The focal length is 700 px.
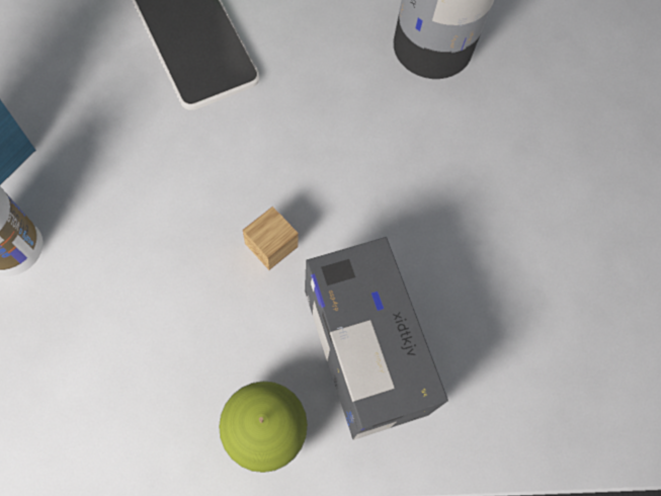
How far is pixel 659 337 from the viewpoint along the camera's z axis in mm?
573

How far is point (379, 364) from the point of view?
0.477m

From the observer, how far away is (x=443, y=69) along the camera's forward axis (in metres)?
0.637

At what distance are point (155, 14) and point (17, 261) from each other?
26.6 cm

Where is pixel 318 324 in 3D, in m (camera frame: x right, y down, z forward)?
(-0.009, 0.059, 0.540)

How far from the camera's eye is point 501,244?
59.5cm

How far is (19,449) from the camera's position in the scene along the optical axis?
20.38 inches

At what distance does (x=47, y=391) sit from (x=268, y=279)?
191 mm

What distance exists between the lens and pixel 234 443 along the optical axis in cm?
47.9

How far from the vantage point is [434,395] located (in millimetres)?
471

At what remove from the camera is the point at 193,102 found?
0.620 metres

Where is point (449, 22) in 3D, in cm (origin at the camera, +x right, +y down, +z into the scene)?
(9.8, -18.4, 57.6)

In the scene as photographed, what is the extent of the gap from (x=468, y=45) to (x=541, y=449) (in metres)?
0.340

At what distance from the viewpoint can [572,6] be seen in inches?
27.10

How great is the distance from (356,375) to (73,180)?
0.304 m

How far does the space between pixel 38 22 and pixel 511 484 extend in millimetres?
577

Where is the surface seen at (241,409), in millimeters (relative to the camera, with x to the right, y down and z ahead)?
(-61, 111, 483)
